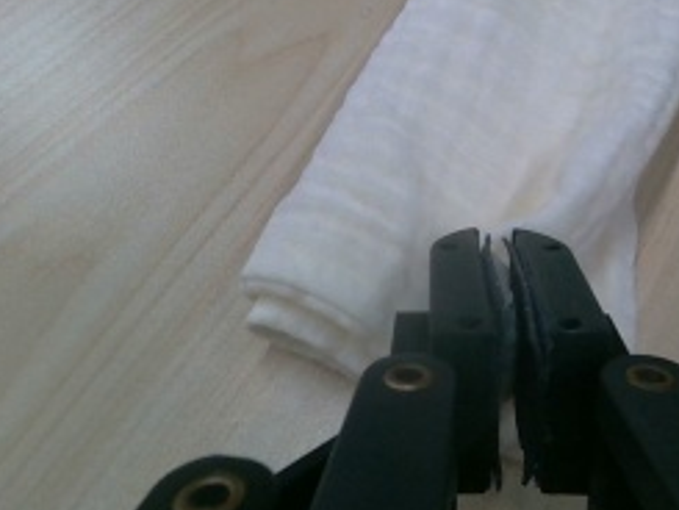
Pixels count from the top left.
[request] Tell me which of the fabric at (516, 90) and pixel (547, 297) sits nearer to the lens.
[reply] pixel (547, 297)
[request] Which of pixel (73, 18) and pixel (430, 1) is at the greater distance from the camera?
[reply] pixel (73, 18)
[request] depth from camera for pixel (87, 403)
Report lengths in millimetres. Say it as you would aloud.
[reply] one hundred twenty-five millimetres
